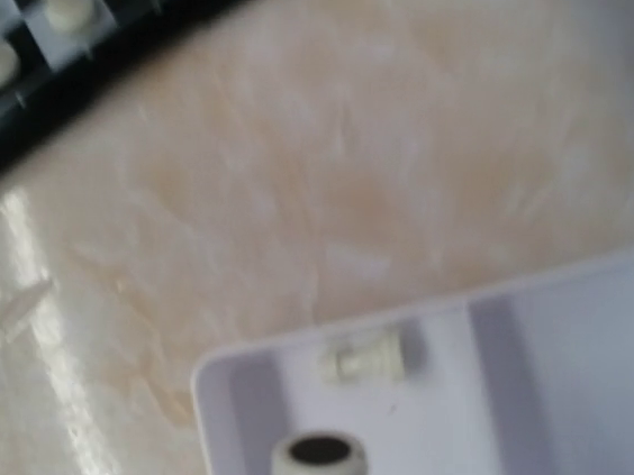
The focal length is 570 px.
How far away does the point at [480, 9] sit from the point where this was shot?
Answer:
Close to 0.217 meters.
what is distance of the point at [123, 56] to the camera
Answer:
0.208 meters, roughly.
Under 0.09 meters from the camera, the point at [481, 337]?
Answer:
No.
Camera-to-point at [317, 459] range?
Answer:
Its depth is about 0.085 meters.
From this vantage point, how far off is the point at [42, 51]?
Answer:
0.208 meters or so.
the point at [83, 23] further than 0.5 meters from cam
Answer:
No.
